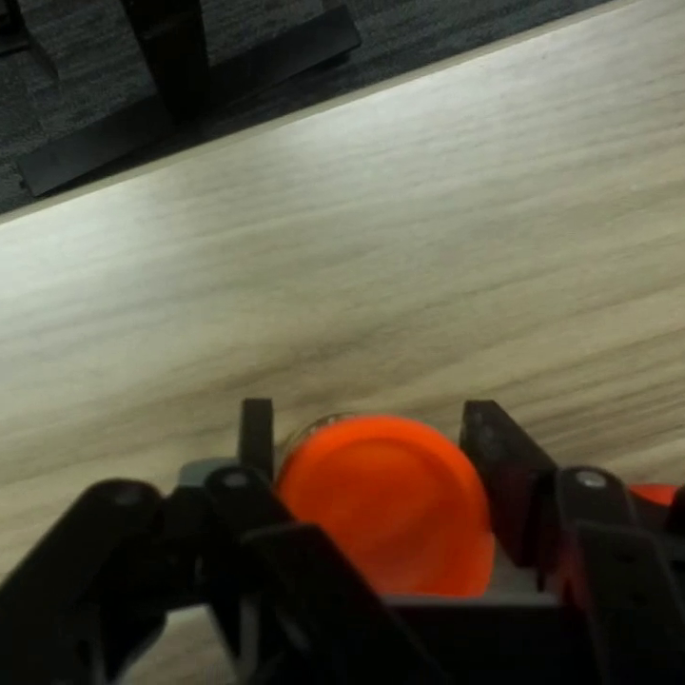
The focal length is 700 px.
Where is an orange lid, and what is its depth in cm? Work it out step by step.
Position in the image: (378, 479)
Endpoints: (318, 429), (487, 583)
Size in the image = sqrt((487 - 318)^2 + (583 - 429)^2) = 229 px
Physical size: about 4.9 cm
Distance from the camera = focal length * physical size / size in the image = 700 * 4.9 / 229 = 15.0 cm
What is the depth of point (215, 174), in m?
0.198
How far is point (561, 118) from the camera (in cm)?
19.7
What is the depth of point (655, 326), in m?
0.202
